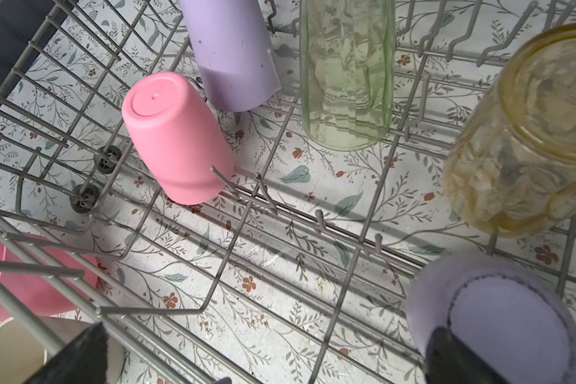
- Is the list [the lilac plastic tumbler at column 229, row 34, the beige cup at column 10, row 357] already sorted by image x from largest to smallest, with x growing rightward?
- yes
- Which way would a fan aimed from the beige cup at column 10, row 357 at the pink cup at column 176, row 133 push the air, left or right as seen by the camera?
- right
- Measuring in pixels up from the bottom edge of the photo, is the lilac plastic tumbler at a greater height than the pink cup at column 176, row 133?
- yes
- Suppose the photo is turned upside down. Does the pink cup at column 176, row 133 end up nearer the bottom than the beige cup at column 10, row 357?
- yes
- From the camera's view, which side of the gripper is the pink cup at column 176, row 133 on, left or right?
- left
